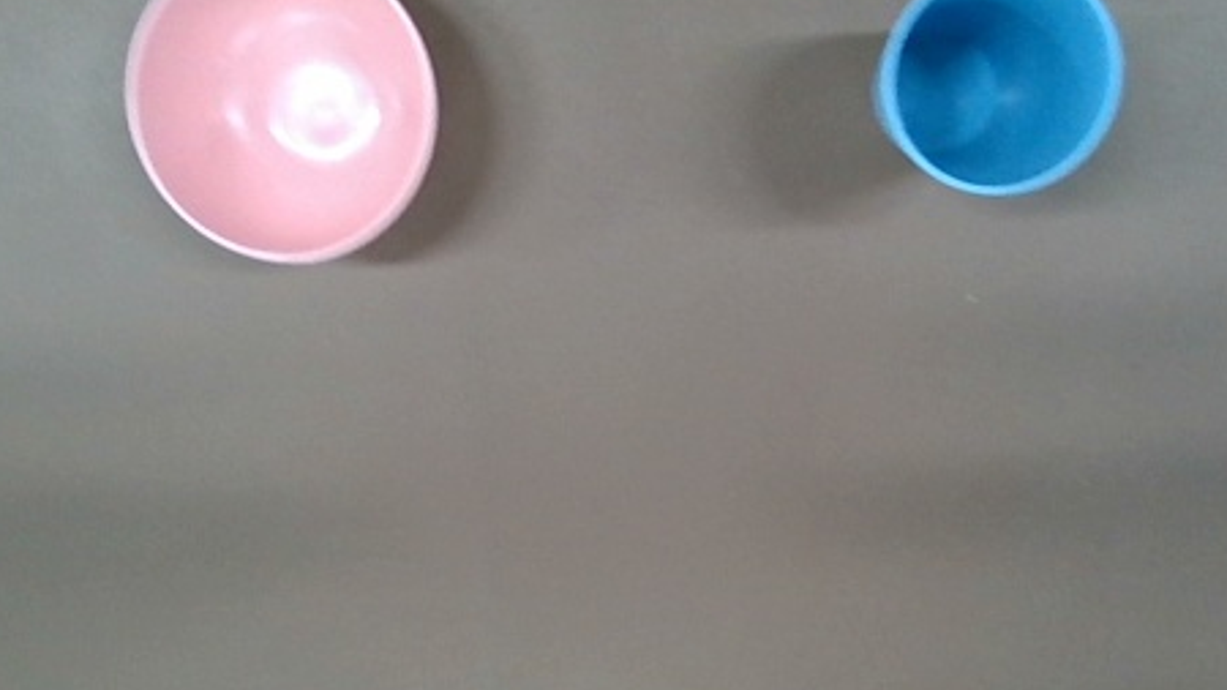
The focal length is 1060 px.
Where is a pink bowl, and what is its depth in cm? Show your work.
Position in the image: (279, 75)
Endpoints: (126, 99), (434, 99)
Size in pixels = 434 − 126 = 308 px
True size ≈ 13.4 cm
Distance = focal length × true size ÷ size in pixels = 1060 × 13.4 ÷ 308 = 46.1 cm
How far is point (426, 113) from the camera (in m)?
0.452
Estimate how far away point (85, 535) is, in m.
0.553
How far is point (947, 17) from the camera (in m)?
0.438
